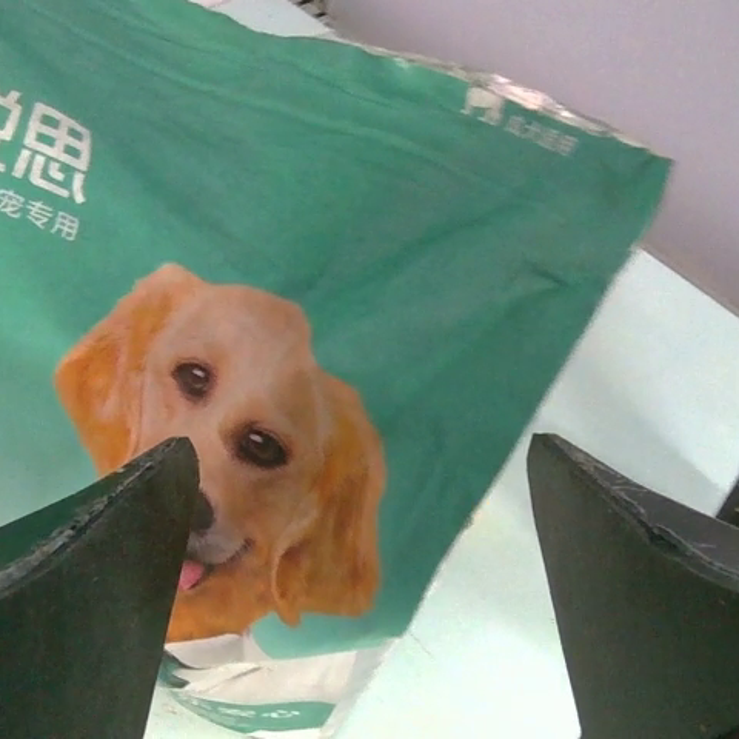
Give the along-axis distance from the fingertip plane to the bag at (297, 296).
Roughly 3.1 centimetres

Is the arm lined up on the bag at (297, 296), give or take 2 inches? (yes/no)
Yes

